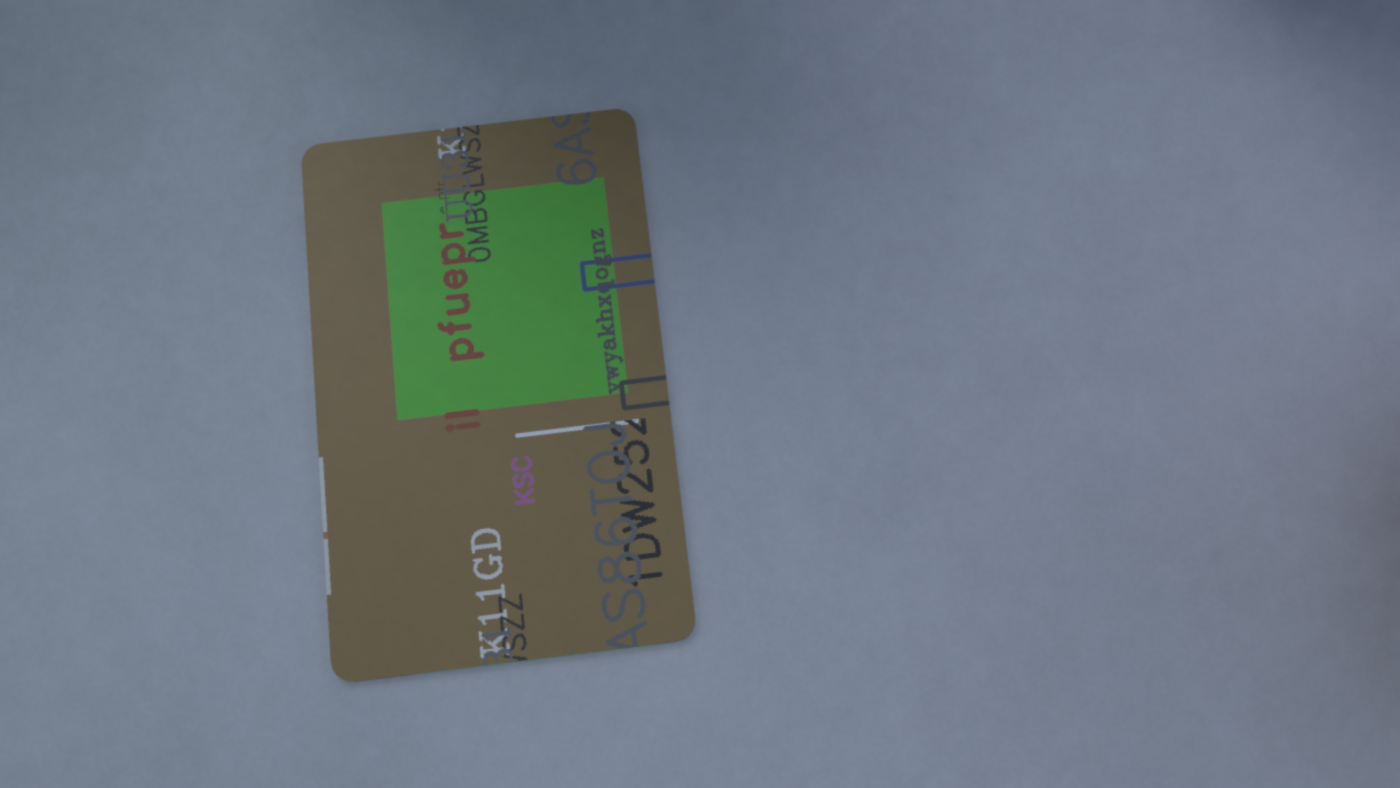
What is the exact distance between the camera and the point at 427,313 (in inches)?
9.35

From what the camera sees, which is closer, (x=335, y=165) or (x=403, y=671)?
(x=403, y=671)

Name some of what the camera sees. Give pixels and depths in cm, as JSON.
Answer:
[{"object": "card", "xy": [491, 398], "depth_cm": 23.4}]

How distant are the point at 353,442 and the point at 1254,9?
161 mm

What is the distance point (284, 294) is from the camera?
23.9 cm

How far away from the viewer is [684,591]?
8.89 inches

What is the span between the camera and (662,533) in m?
0.228

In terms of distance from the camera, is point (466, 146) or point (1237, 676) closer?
point (1237, 676)

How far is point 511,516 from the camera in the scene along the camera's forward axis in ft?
0.751

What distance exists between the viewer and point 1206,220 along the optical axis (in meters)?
0.241

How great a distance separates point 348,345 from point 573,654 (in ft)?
0.195

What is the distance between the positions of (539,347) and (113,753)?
8.6cm

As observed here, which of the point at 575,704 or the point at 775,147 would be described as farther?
the point at 775,147

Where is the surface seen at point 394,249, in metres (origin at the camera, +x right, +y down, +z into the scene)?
(-0.048, -0.023, 0.240)

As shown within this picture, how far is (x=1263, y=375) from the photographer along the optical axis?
0.234 metres

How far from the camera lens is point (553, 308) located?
237mm

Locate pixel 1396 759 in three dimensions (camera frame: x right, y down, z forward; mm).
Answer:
(100, 53, 219)
